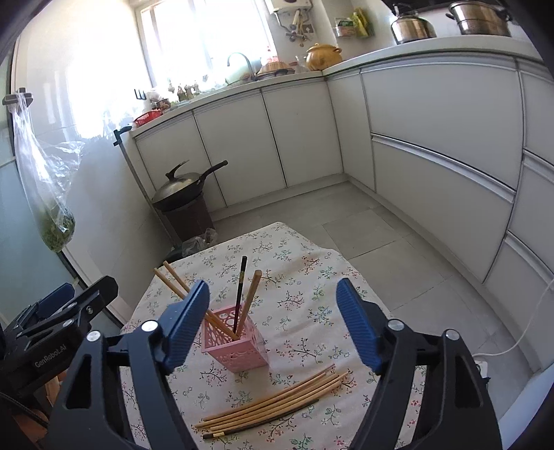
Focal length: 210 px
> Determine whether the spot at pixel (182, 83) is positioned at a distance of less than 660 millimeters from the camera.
no
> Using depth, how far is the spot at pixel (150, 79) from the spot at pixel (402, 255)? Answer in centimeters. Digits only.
220.3
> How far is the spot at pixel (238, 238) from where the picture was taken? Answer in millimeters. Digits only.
648
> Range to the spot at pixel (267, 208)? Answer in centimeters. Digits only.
136.6
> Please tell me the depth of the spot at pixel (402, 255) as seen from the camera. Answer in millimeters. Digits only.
744
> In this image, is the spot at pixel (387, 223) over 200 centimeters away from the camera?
no
